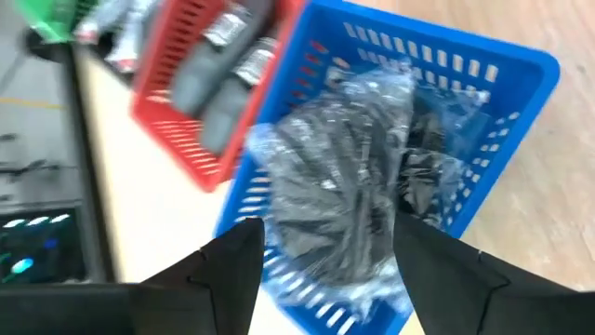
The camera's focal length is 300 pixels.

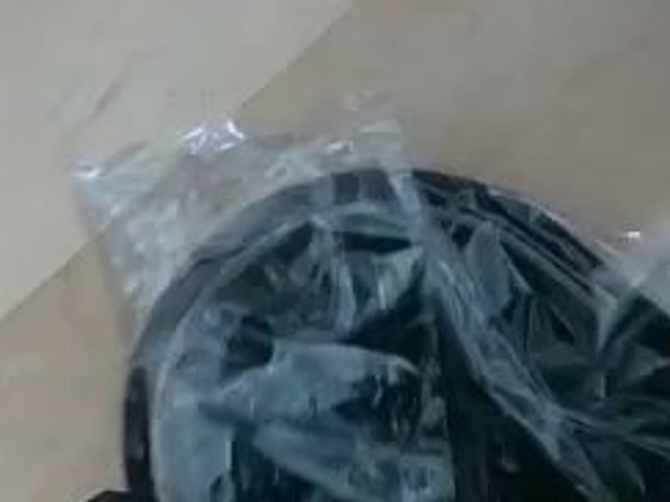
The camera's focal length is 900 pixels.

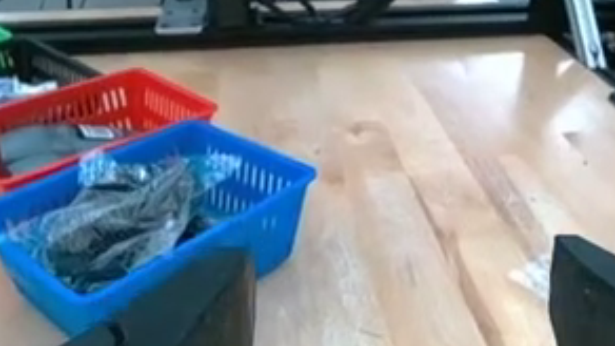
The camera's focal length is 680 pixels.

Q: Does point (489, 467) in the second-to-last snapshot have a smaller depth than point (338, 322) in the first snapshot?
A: Yes.
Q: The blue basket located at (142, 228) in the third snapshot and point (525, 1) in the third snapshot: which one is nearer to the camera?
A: The blue basket located at (142, 228) in the third snapshot.
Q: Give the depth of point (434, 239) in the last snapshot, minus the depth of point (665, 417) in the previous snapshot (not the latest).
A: 308 mm.
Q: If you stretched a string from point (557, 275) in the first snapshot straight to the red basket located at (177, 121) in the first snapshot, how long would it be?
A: ~248 mm.
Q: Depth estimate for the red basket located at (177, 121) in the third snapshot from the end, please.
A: ~229 mm.
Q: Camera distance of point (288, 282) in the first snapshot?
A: ~146 mm.
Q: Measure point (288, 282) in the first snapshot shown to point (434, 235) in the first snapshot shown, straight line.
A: ~84 mm.
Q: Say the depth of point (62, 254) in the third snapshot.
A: ~339 mm.
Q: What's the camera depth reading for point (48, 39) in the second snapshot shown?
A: ~129 mm.
